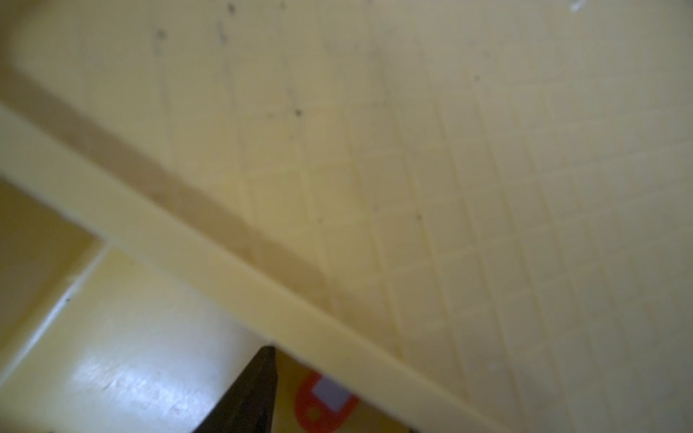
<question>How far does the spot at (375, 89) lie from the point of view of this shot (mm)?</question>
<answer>107 mm, roughly.</answer>
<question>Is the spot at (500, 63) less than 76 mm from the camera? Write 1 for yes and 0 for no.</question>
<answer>0</answer>
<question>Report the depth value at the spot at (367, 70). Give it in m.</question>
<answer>I'd say 0.106 m.</answer>
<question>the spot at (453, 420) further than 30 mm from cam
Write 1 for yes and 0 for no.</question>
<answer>1</answer>
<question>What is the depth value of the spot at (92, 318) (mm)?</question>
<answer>Somewhere near 119 mm.</answer>
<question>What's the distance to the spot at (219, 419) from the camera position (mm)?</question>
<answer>Maybe 62 mm.</answer>
